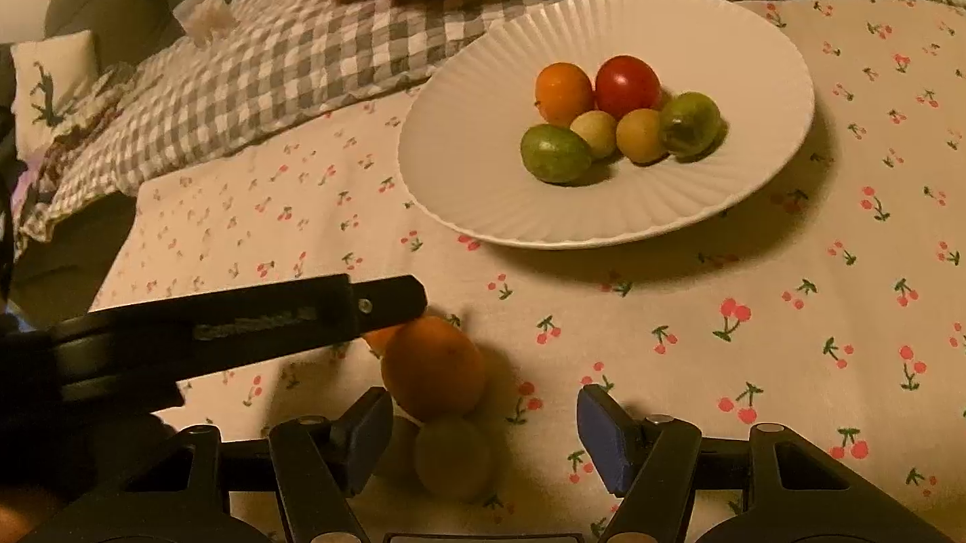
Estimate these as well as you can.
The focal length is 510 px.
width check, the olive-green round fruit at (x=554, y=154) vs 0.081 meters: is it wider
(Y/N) N
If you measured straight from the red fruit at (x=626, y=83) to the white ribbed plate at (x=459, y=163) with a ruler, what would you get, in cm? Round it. 9 centimeters
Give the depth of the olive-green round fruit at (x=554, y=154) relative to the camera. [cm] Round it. 23 centimeters
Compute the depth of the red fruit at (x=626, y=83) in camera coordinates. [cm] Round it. 23 centimeters
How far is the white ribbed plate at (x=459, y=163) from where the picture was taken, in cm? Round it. 26 centimeters
